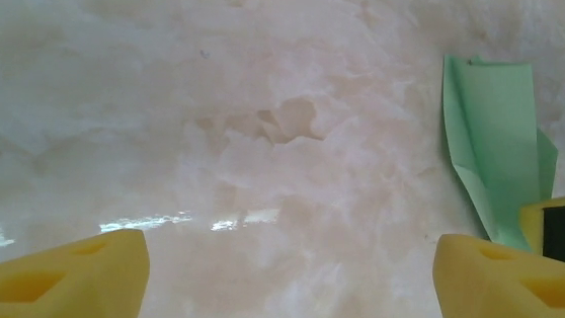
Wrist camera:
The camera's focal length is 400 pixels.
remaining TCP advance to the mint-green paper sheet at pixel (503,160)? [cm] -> Around 19.9 centimeters forward.
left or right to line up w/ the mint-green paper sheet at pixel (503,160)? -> Going by the photo, right.
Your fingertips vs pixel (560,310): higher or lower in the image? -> In the image, the fingertips appear higher than pixel (560,310).
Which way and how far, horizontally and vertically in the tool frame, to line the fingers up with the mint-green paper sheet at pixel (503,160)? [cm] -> Move the gripper 17.0 centimeters right and 10.7 centimeters down.
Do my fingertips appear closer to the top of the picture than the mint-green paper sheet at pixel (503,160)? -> No.
